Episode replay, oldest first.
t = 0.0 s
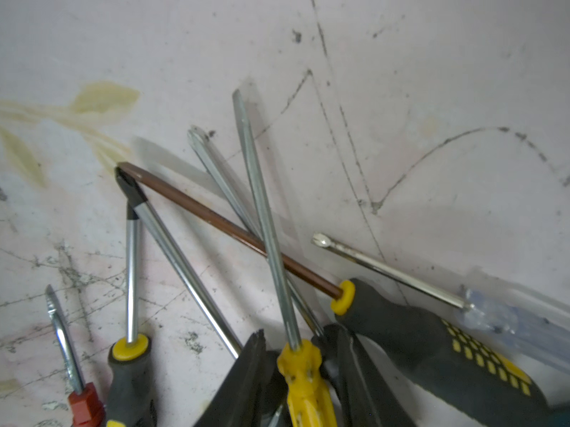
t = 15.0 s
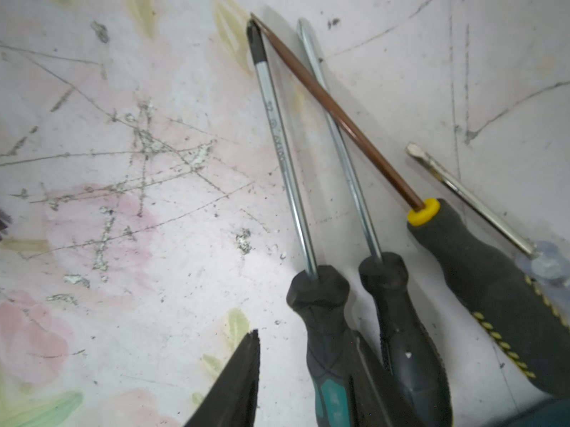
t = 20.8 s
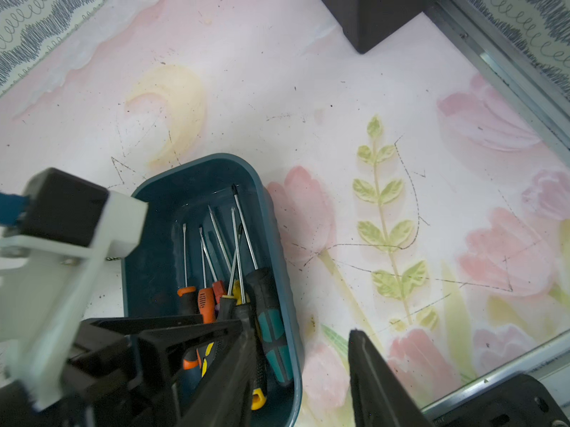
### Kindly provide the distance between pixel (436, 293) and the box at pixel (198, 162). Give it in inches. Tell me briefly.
I'd say 10.6 inches.

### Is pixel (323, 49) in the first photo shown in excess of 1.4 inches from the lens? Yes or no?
Yes

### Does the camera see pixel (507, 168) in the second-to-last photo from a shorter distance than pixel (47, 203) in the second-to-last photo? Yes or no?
Yes

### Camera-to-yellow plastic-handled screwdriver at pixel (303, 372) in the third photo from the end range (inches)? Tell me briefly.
Roughly 3.7 inches from the viewpoint.

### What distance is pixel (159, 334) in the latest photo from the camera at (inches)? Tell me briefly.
Pixel (159, 334) in the latest photo sits about 5.8 inches away.

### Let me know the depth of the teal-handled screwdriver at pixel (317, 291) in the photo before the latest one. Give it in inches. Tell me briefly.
4.0 inches.

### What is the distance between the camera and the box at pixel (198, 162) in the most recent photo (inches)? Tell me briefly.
Around 10.0 inches.

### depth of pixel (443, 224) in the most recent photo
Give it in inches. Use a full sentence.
Pixel (443, 224) in the most recent photo sits about 9.1 inches away.

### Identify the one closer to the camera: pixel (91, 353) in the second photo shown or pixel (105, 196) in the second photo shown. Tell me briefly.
Looks like pixel (105, 196) in the second photo shown.

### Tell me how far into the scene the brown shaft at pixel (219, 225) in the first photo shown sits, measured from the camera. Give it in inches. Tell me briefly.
Close to 4.0 inches.

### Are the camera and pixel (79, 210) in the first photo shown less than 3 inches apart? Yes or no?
No

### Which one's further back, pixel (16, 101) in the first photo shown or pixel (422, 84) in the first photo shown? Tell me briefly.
It's pixel (16, 101) in the first photo shown.

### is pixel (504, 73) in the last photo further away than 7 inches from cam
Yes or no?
Yes

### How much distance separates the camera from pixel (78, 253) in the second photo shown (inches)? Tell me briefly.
Estimated at 6.0 inches.

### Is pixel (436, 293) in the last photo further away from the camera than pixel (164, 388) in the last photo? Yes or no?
Yes

